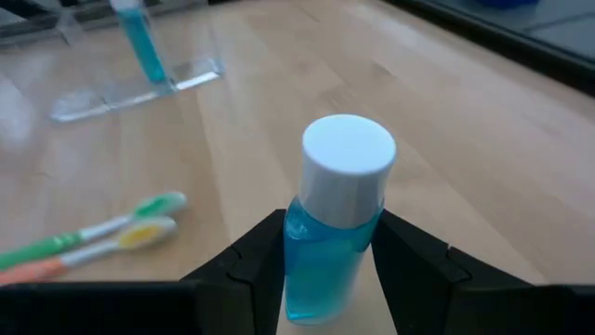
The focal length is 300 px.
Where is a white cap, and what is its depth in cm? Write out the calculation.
Position in the image: (348, 144)
Endpoints: (326, 223), (358, 116)
Size in the image = √((358 - 326)² + (223 - 116)²) = 112 px
Real size ≈ 2.9 cm
Depth = focal length · real size / size in the image = 300 · 2.9 / 112 = 7.8 cm
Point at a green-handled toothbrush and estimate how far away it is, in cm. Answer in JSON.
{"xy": [164, 204], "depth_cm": 19.1}
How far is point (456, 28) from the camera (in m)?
0.363
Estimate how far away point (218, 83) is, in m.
0.339
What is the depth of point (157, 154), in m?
0.256
